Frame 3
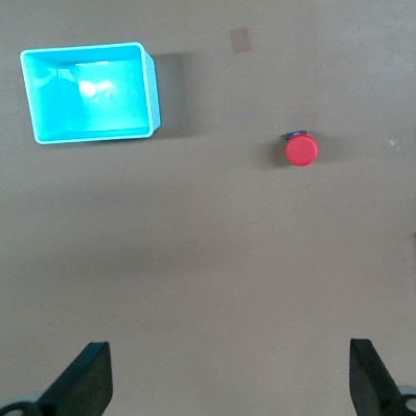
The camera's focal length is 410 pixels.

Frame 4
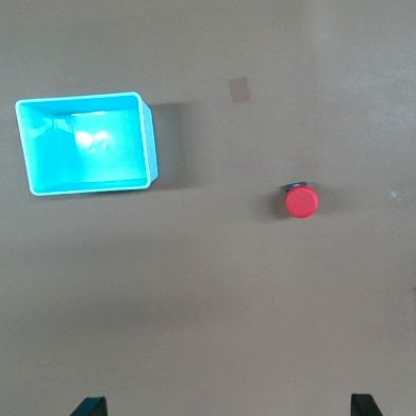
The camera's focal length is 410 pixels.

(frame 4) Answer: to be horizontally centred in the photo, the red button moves left.
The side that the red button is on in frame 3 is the right.
